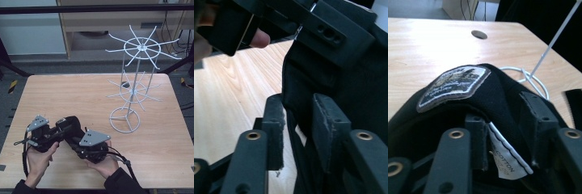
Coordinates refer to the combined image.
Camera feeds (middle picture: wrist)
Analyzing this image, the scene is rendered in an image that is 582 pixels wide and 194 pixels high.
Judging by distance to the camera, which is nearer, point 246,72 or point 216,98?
point 216,98

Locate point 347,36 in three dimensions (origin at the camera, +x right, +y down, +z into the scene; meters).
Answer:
(0.028, -0.030, 0.089)

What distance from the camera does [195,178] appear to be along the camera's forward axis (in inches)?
2.05

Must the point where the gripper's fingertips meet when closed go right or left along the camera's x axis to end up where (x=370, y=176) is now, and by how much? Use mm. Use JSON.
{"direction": "right", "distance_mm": 20}

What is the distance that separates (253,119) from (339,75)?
18.3 centimetres

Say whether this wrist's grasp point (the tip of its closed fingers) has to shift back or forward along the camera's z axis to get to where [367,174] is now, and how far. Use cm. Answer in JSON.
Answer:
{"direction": "back", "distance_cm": 5.9}

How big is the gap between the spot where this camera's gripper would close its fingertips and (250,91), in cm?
21.3

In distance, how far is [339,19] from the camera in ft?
0.286

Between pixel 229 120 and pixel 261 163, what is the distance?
0.223 m

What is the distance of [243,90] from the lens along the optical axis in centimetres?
31.3

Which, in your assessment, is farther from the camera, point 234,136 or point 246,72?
point 246,72

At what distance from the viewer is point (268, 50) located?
0.419 m

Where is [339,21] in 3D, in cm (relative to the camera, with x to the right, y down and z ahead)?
(2.4, -3.7, 8.7)

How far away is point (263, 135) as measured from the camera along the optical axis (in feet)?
0.231

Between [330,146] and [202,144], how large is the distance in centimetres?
20.8

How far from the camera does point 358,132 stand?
0.073 m

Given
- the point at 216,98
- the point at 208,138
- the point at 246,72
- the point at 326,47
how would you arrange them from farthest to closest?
the point at 246,72, the point at 216,98, the point at 208,138, the point at 326,47

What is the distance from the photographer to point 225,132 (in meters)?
0.244

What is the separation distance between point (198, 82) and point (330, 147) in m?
0.315

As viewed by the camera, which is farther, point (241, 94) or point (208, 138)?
point (241, 94)

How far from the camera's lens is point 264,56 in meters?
0.398

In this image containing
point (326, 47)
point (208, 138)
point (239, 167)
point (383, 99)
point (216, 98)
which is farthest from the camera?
point (216, 98)

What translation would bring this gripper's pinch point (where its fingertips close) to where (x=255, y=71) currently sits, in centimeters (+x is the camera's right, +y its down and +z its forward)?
(-7.5, -6.1, 24.3)

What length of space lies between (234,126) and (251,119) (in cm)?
2.8

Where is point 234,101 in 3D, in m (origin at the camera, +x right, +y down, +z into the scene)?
(-0.095, 0.008, 0.291)

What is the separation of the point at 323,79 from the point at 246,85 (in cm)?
23.1

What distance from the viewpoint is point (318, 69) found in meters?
0.113
